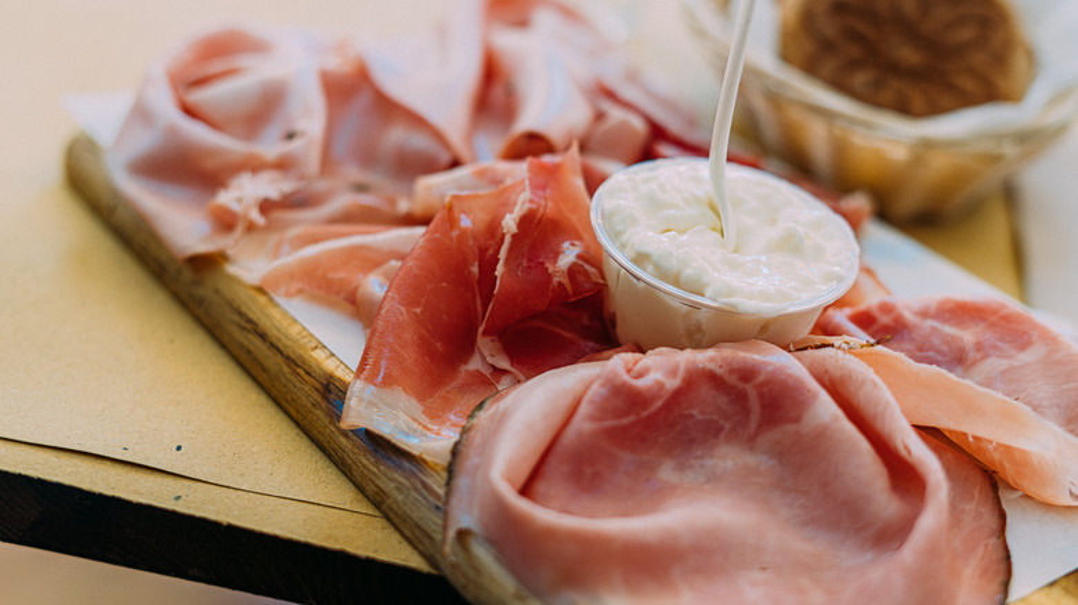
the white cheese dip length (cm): 7.0
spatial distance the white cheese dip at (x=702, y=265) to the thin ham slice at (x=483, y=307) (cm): 7.2
